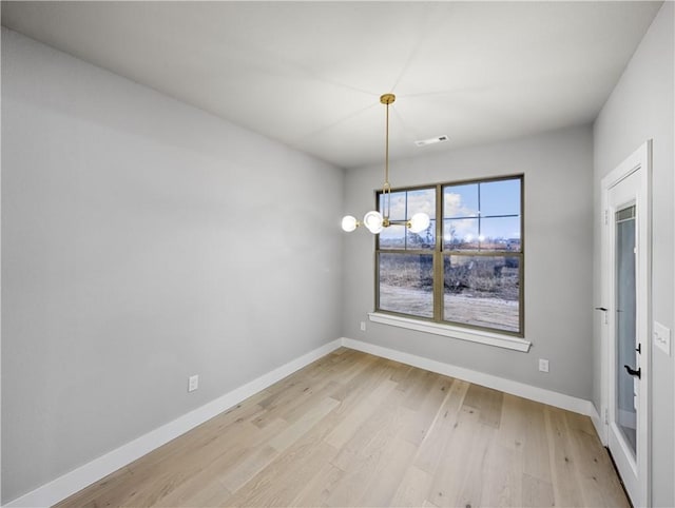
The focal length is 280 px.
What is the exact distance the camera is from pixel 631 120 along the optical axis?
5.57 feet

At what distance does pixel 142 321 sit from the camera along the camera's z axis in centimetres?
205

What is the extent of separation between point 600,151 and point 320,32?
8.12 feet

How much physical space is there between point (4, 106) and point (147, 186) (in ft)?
2.44

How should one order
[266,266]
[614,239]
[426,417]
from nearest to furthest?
[614,239] < [426,417] < [266,266]

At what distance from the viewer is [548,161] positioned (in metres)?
2.76

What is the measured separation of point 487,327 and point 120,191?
372cm

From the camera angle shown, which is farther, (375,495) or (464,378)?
(464,378)

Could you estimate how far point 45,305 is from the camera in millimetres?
1636

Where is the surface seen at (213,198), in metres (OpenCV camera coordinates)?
(-1.12, -0.50, 2.51)

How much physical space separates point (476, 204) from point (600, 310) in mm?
1538

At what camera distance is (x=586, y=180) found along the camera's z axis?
2582 millimetres

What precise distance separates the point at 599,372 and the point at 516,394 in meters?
0.82

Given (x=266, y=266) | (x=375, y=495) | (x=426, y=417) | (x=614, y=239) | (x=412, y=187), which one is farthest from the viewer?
(x=412, y=187)

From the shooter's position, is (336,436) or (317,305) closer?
(336,436)

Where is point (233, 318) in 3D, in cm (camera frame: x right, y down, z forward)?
(-101, 63, 269)

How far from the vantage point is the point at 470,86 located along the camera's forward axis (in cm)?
200

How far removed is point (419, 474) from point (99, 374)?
2.27 meters

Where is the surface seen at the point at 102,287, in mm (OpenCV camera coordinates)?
(-1579, 224, 1858)

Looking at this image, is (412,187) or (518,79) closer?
(518,79)

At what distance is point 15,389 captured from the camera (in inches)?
60.7

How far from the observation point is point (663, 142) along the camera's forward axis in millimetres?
1331

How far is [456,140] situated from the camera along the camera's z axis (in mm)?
3012
